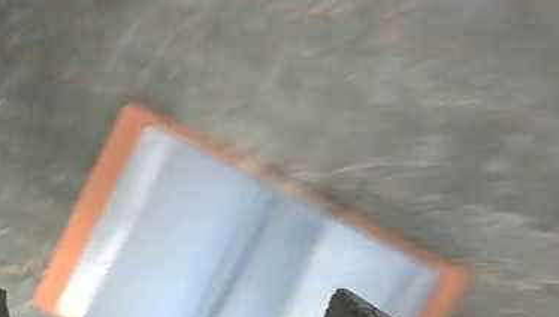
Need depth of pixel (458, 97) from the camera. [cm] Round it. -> Around 27 centimeters.
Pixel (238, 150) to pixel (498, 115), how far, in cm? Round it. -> Around 10 centimeters.
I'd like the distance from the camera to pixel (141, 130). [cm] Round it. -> Around 29 centimeters.
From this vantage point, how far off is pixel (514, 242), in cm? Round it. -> Around 26 centimeters.
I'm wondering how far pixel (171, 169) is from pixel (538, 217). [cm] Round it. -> Around 15 centimeters.
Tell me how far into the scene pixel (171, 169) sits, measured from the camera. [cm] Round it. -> Around 28 centimeters.
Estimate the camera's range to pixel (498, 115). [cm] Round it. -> Around 26 centimeters.
